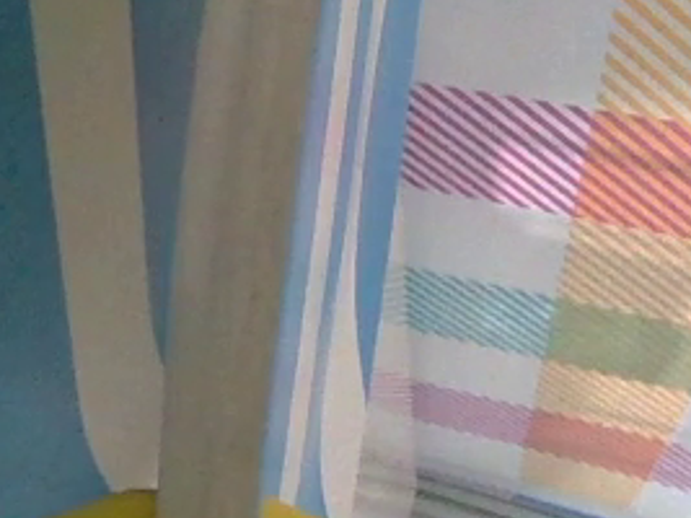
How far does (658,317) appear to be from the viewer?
57.9 centimetres

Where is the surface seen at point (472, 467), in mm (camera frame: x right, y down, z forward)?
(103, 174, 902)

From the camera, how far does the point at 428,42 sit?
425 mm

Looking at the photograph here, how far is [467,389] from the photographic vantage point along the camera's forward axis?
75.0 cm

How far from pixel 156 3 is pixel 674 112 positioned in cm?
29.9

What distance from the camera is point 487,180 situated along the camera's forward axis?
505mm

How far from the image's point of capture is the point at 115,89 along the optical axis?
0.170m

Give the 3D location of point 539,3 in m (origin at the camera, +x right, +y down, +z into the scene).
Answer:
(0.072, -0.096, 0.390)

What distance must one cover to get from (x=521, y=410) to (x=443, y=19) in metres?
0.408

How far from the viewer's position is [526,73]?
428 mm

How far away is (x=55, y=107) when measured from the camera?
5.96 inches

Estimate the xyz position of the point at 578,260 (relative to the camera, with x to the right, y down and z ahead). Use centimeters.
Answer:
(11.7, -0.1, 54.8)

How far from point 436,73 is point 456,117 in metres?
0.030

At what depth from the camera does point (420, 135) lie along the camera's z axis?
1.588ft

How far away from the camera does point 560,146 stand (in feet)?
1.531
